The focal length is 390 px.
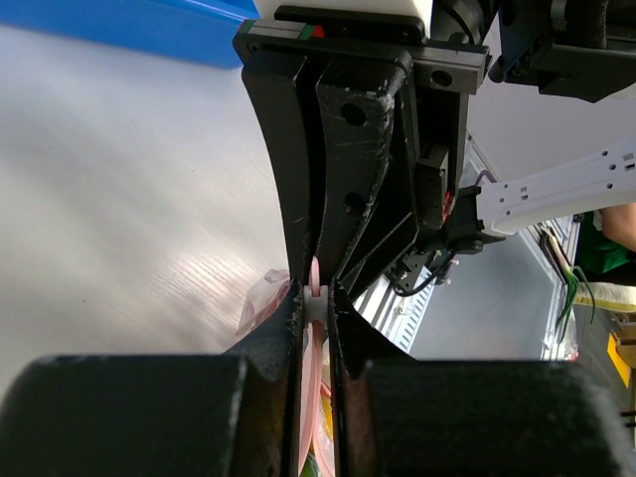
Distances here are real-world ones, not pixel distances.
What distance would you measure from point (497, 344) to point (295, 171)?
72.5 centimetres

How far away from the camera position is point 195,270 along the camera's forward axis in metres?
0.410

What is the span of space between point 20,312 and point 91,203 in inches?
4.31

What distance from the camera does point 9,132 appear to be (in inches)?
13.04

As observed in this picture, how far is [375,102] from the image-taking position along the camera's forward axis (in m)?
0.106

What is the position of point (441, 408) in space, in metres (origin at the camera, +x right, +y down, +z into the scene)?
(0.010, 0.014, 0.032)

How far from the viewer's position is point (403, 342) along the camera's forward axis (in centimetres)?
58.1

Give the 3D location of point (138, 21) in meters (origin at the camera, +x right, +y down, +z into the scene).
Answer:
(-0.169, -0.204, 0.355)

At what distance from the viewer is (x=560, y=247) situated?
0.972m

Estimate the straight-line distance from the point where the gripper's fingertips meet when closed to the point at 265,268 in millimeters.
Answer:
319

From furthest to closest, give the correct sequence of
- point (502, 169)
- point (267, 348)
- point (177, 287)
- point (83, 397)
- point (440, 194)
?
point (502, 169) → point (177, 287) → point (440, 194) → point (267, 348) → point (83, 397)

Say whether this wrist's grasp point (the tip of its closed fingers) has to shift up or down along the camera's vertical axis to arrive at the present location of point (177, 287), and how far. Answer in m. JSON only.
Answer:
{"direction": "down", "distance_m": 0.029}

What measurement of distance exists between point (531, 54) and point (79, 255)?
14.67 inches

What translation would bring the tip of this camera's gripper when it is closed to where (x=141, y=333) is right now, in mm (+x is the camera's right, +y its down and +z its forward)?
(-170, 70, 220)

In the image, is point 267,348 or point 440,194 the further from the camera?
point 440,194

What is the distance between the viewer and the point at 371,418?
0.105 ft

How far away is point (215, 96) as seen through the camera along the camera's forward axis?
1.502ft

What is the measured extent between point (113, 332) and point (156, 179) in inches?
6.16

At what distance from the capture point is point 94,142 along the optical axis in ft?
1.217

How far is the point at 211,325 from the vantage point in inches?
16.19

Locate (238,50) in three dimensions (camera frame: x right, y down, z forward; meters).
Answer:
(-0.026, -0.061, 0.123)

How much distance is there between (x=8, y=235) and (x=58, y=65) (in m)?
0.167

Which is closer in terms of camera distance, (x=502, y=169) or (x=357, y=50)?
(x=357, y=50)

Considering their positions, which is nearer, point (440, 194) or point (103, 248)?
point (440, 194)

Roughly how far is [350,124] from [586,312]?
1.332m

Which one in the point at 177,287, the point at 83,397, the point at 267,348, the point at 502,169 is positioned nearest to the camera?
the point at 83,397

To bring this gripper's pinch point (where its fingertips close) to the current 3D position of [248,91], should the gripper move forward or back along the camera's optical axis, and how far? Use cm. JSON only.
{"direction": "back", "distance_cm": 2.0}
